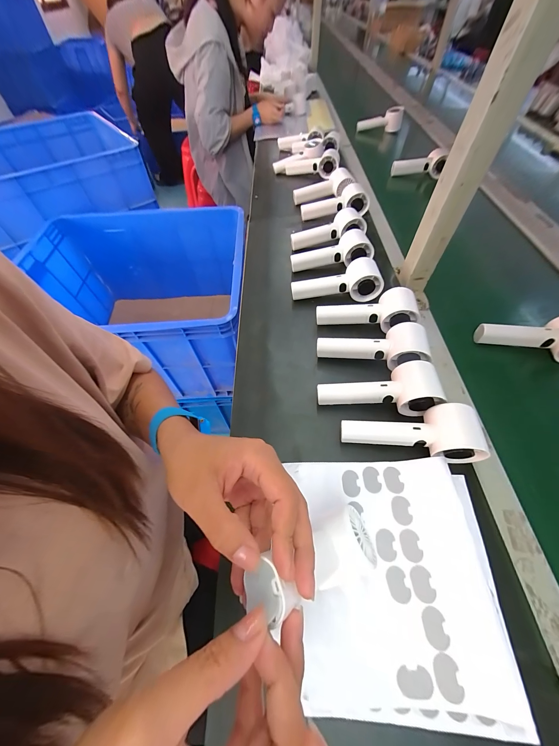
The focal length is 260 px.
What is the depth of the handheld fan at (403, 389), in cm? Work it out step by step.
Opposite edges: (318, 404), (437, 374)
Physical size ~ 16.7 cm
Size in the image = sqrt((437 - 318)**2 + (404 - 374)**2) = 123 px
Distance = focal length * physical size / size in the image = 260 * 16.7 / 123 = 35.3 cm
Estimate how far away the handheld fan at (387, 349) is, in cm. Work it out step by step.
Opposite edges: (317, 357), (427, 337)
Physical size ~ 16.9 cm
Size in the image = sqrt((427 - 317)**2 + (357 - 337)**2) = 112 px
Distance = focal length * physical size / size in the image = 260 * 16.9 / 112 = 39.2 cm
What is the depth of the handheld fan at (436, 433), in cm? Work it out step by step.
Opposite edges: (340, 432), (484, 432)
Physical size ~ 17.3 cm
Size in the image = 484 - 340 = 144 px
Distance = focal length * physical size / size in the image = 260 * 17.3 / 144 = 31.2 cm
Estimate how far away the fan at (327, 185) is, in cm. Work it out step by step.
Opposite edges: (294, 204), (351, 175)
Physical size ~ 16.8 cm
Size in the image = sqrt((351 - 294)**2 + (204 - 175)**2) = 64 px
Distance = focal length * physical size / size in the image = 260 * 16.8 / 64 = 68.2 cm
